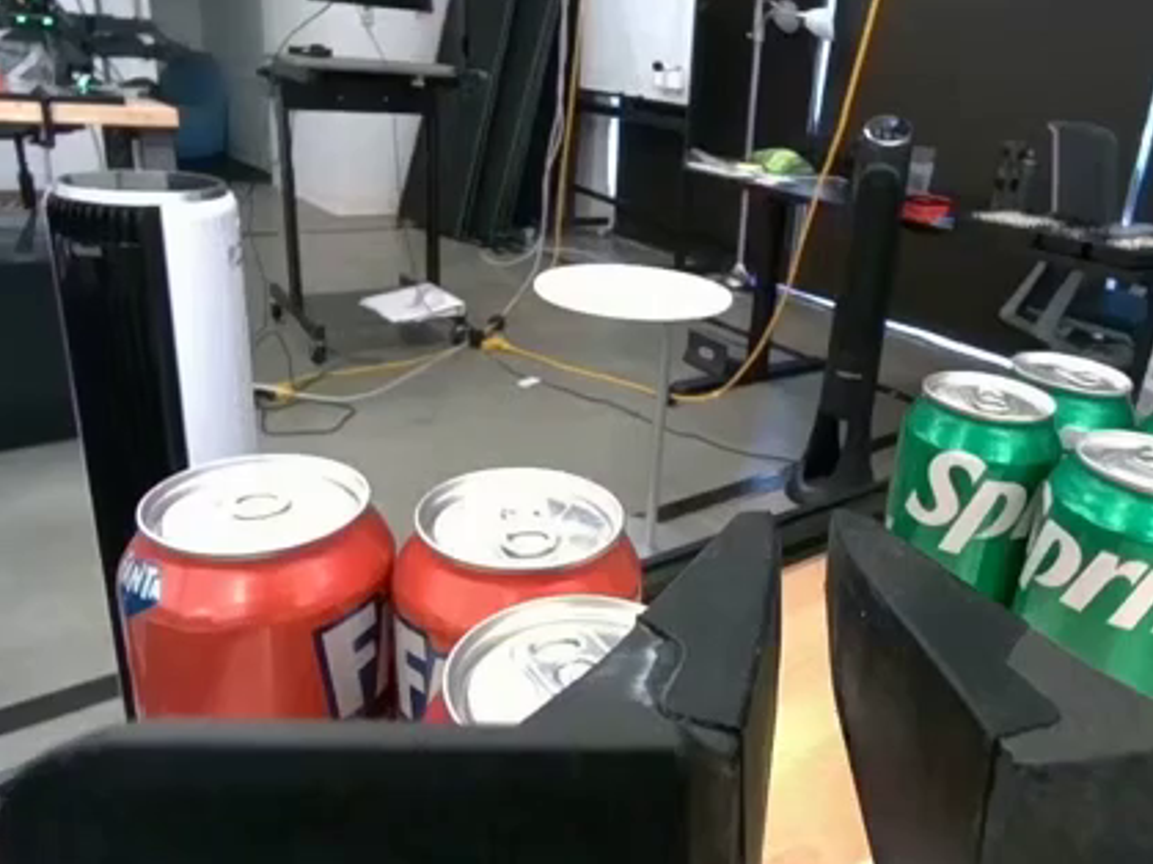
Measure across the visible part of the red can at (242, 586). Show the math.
Physical size ≈ 6.6 cm
Edges: (116, 586), (386, 586)
Size in pixels = 386 − 116 = 270 px
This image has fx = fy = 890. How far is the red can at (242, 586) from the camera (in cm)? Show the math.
Distance from the camera = focal length × physical size / size in pixels = 890 × 6.6 / 270 = 21.8 cm
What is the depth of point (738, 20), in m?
4.618
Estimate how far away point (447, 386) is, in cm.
329.2
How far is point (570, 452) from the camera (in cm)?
280.3
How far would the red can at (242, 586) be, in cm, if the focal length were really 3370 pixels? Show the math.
Distance from the camera = focal length × physical size / size in pixels = 3370 × 6.6 / 270 = 82.4 cm
